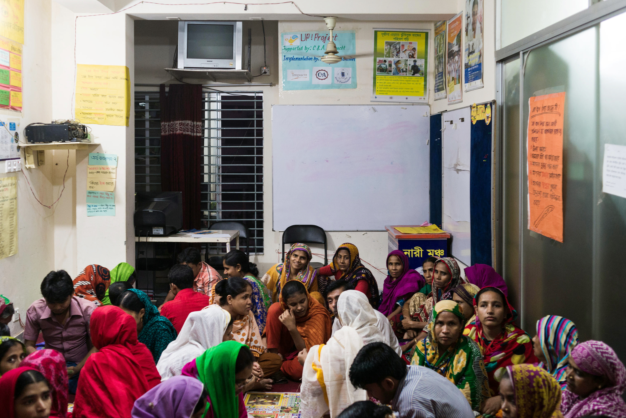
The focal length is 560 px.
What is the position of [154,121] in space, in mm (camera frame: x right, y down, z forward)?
(-1781, -977, 6270)

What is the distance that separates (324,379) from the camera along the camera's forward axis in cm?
249

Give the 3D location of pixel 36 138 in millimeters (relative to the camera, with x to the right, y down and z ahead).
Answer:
(-2211, -567, 4463)

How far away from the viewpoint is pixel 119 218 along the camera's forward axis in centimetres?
492

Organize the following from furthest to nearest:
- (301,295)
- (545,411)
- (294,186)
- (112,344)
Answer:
(294,186) > (301,295) > (112,344) > (545,411)

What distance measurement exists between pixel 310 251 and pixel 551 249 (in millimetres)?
2221

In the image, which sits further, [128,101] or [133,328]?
[128,101]

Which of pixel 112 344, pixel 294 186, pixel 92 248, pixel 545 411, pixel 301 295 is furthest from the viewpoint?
pixel 294 186

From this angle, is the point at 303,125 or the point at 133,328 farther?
the point at 303,125

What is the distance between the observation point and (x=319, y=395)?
2.55 metres

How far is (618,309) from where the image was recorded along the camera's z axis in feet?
8.62

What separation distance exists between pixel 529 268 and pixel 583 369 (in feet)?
5.45

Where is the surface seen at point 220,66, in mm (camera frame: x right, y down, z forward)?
(-922, -1419, 5586)

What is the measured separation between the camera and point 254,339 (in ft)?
11.2

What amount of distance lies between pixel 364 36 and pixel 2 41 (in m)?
3.22

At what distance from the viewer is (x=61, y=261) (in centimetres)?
507

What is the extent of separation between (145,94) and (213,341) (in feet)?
13.7

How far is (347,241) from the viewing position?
5864 millimetres

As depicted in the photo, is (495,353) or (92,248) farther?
(92,248)

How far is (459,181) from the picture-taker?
4.82m

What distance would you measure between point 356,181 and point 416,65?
1318 millimetres

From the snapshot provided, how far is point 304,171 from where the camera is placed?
5818 mm

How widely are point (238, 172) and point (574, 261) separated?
157 inches
